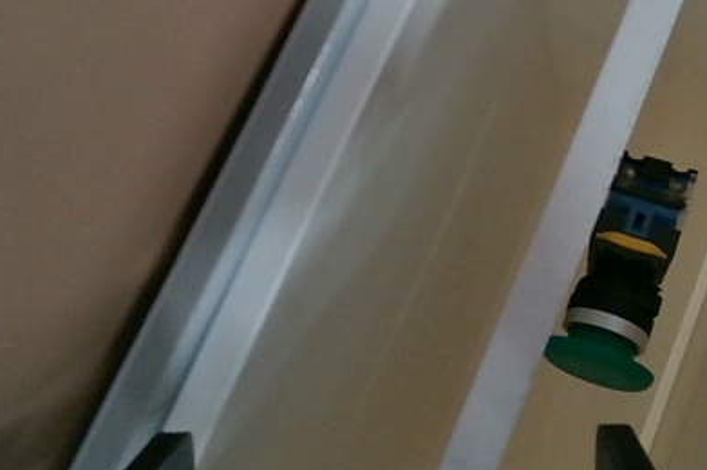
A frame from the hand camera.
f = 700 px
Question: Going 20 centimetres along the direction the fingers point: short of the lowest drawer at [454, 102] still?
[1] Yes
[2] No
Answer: [2]

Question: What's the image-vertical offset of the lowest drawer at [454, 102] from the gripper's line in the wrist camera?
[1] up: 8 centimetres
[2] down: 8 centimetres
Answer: [1]

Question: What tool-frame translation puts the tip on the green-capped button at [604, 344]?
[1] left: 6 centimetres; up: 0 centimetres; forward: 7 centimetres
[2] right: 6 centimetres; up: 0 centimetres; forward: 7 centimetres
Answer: [2]

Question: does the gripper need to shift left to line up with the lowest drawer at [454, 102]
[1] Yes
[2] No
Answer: [2]

